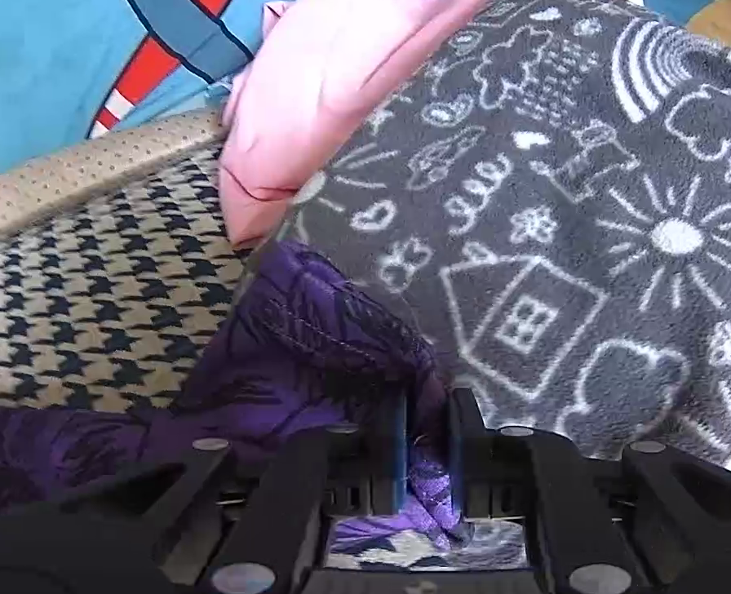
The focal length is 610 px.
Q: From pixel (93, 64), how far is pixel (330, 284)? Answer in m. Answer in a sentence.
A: The 3D distance between pixel (93, 64) and pixel (330, 284) comes to 0.297 m.
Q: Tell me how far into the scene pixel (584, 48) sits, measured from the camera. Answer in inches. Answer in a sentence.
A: The estimated depth of pixel (584, 48) from the camera is 8.3 in.
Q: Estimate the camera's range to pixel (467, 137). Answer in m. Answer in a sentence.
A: The distance between the lens and pixel (467, 137) is 0.220 m.
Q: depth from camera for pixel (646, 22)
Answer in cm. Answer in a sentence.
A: Pixel (646, 22) appears at a camera distance of 20.5 cm.
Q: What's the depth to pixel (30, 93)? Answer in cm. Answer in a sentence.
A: The distance between the lens and pixel (30, 93) is 34.4 cm.
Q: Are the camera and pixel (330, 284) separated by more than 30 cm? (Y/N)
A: N
